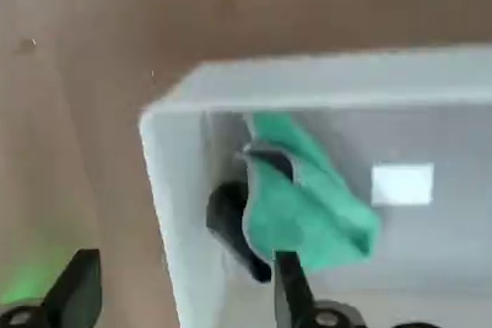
**Question:** Report fingertip-to-green cloth @ (306,213) range. Measure in centimetres.
**Answer:** 21.2 cm

